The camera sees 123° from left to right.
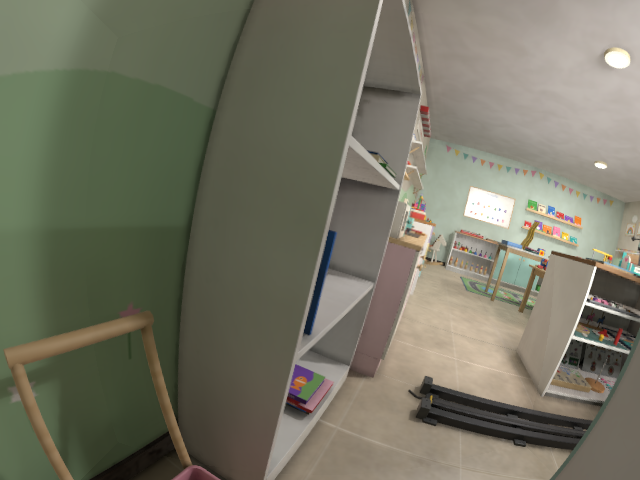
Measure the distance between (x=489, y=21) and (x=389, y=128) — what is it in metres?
1.590

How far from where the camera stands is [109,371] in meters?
0.409

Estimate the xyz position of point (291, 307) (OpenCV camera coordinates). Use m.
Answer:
(-0.044, 0.105, 0.454)

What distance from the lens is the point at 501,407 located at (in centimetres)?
101.8

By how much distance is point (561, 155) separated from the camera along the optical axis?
3.380 meters

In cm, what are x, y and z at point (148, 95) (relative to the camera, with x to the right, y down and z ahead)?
(-25.9, -21.9, 36.5)

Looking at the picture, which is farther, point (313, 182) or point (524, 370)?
point (524, 370)

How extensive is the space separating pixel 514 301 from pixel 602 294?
6.989 ft

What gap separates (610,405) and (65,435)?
0.900m

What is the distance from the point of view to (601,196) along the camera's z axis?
3.948 metres

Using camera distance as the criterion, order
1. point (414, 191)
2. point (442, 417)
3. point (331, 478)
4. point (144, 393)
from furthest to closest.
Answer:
point (414, 191) → point (442, 417) → point (331, 478) → point (144, 393)

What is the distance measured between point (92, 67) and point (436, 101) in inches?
156.17

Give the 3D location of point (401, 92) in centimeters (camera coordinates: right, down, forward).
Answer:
(30.8, -55.8, 101.0)

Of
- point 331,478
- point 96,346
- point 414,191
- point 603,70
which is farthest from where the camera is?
point 414,191

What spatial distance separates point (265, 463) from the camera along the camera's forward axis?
1.655 feet

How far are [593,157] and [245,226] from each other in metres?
4.750

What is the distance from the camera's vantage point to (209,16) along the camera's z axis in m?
0.398

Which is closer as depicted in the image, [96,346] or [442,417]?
[96,346]

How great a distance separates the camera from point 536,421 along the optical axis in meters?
0.947

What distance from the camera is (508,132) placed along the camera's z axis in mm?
3500

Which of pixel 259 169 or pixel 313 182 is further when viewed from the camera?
pixel 259 169

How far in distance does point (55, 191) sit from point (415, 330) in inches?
79.08

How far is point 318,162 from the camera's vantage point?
425 mm
